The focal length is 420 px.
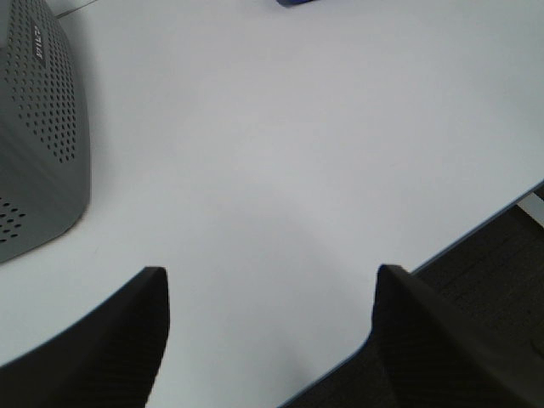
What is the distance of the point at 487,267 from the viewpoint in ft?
3.367

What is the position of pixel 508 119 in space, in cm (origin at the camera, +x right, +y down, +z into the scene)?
(23.1, -6.4, 41.1)

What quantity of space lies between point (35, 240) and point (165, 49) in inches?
10.89

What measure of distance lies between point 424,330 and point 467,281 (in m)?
1.046

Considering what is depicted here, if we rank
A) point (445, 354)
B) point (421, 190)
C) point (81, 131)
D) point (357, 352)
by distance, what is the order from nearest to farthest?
1. point (445, 354)
2. point (357, 352)
3. point (421, 190)
4. point (81, 131)

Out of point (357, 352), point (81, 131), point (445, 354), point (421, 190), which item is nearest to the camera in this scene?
point (445, 354)

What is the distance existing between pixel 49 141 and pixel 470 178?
378mm

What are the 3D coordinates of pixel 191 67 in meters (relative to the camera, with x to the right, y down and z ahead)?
(-0.096, -0.143, 0.512)

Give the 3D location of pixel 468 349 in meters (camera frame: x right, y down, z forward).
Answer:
(0.036, 0.030, 0.077)

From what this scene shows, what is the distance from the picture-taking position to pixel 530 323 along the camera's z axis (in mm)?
949

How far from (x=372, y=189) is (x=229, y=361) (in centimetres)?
19.6

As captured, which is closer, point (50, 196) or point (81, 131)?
point (50, 196)

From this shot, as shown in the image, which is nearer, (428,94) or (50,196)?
(50,196)

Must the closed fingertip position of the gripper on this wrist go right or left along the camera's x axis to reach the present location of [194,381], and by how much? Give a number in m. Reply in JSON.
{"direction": "left", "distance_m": 0.059}

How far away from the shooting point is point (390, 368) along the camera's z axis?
108 millimetres

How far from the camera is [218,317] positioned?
35.1 centimetres

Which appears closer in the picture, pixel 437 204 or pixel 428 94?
pixel 437 204

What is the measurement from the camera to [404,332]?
9.9cm

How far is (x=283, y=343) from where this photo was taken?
0.333 meters

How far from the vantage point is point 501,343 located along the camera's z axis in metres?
0.080

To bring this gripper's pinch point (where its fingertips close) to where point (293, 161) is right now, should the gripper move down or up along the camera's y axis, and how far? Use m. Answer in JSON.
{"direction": "up", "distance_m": 0.056}

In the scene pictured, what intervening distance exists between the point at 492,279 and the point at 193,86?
2.873 feet

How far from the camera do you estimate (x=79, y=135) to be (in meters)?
0.443

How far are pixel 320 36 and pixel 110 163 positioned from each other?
28.6cm

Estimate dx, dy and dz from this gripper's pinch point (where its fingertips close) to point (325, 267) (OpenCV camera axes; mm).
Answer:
(47, 39, 240)

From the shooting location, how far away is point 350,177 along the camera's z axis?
0.402 m

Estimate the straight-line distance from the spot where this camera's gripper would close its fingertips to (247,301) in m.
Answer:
0.244
